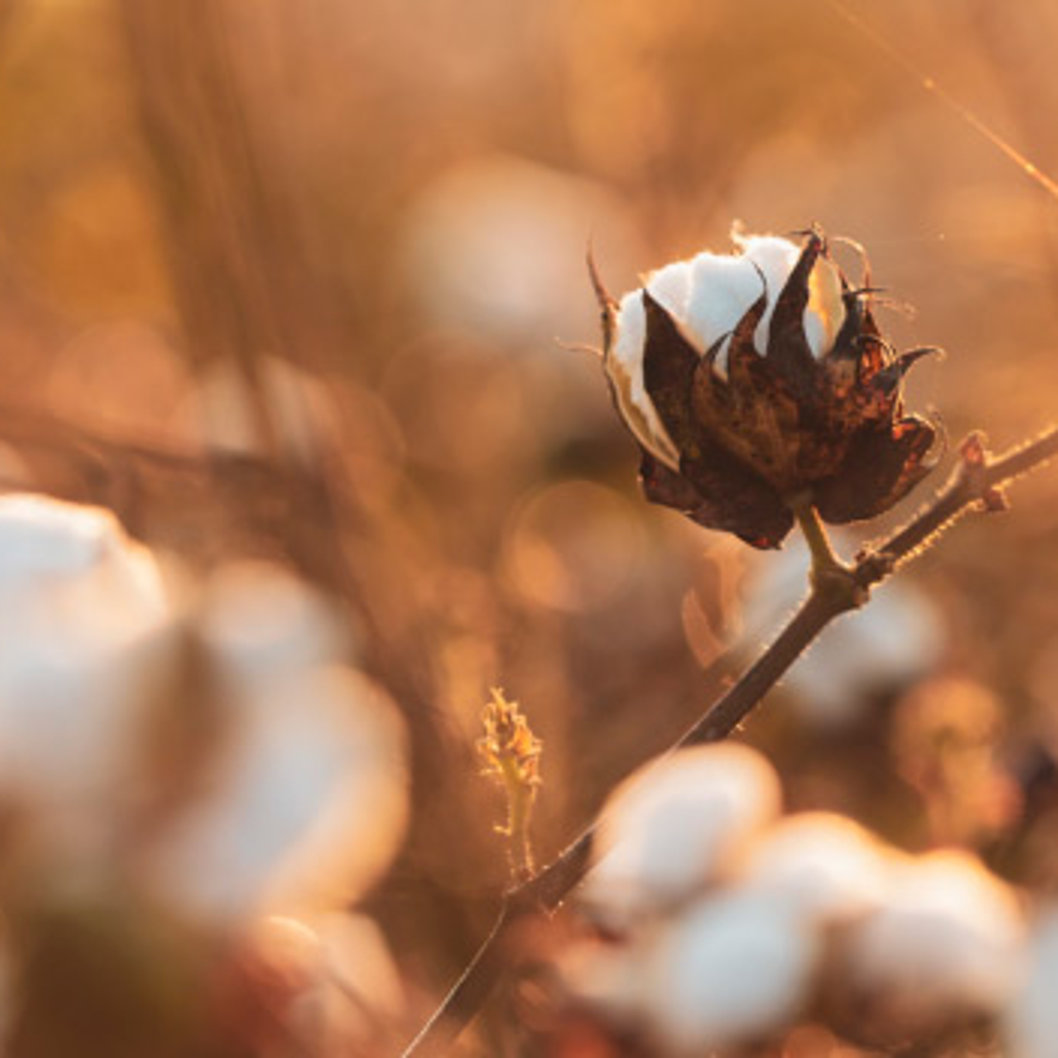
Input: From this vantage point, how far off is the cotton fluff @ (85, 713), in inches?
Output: Maybe 15.4 inches.
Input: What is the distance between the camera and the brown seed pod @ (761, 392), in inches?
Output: Maybe 16.9 inches.
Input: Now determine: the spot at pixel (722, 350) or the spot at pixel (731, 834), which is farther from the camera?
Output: I'd go with the spot at pixel (731, 834).
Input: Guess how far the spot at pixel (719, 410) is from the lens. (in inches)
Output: Around 16.9 inches.
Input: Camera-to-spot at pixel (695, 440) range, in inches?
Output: 17.0 inches from the camera.
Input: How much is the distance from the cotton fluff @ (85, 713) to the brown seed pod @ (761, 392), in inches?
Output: My estimate is 3.6 inches.
